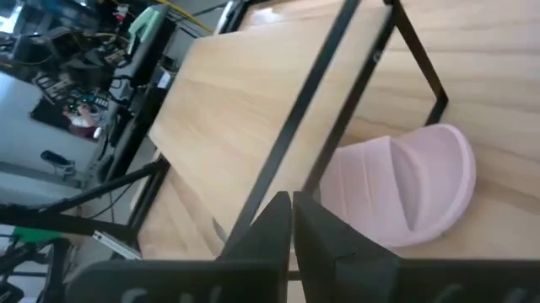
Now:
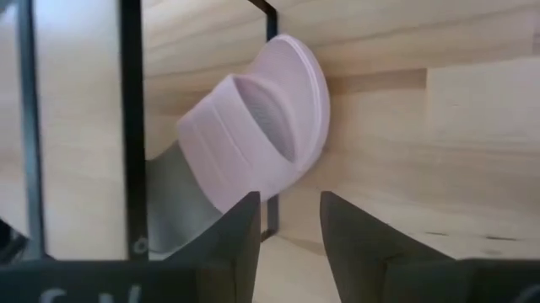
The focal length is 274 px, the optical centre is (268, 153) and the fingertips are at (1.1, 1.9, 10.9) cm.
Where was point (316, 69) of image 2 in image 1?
[472, 167]
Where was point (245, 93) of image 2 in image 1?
[395, 158]
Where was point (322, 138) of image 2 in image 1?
[446, 225]
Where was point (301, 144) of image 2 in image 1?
[424, 220]
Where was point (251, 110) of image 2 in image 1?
[394, 173]
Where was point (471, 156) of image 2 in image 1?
out of view
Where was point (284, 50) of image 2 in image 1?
[446, 138]
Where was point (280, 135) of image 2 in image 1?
[409, 204]
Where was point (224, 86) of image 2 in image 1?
[378, 142]
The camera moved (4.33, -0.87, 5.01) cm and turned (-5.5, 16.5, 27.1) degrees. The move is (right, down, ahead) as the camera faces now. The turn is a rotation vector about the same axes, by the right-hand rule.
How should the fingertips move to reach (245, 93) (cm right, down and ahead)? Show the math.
Match in image 1: (395, 158)
Lens distortion: small
Corrected for the turn = (395, 158) rotated by (5.5, -16.5, -27.1) degrees = (295, 96)
Parallax in x = 295 − 245 = 50 px
Pixels from centre = 295 − 268 = 27 px
Depth = (focal length × move right − pixels from centre × move ahead) ÷ parallax = (274 × 4.33 − 27 × 5.01) ÷ 50 = (1186.42 − 135.27) ÷ 50 = 1051.15 ÷ 50 = 21.0 cm
Right of the camera = (x − centre x) × depth ÷ focal length = (245 − 268) × 21.0 ÷ 274 = -1.8 cm
Down from the camera = (y − centre y) × depth ÷ focal length = (93 − 153) × 21.0 ÷ 274 = -4.6 cm
Offset = (right, down, depth) − fingertips = (-1.8, -4.6, 21.0) − (1.1, 1.9, 10.9) = (-2.9, -6.5, 10.1) cm
Between the fingers? no
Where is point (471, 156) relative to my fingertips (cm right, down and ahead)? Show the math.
Match in image 1: out of view, so can't triangulate
Depth ≈ 16.2 cm
Right of the camera ≈ 12.2 cm
Down from the camera ≈ 0.2 cm
Offset = (right, down, depth) − fingertips = (12.2, 0.2, 16.2) − (1.1, 1.9, 10.9) = (11.1, -1.7, 5.3) cm
Between the fingers? no
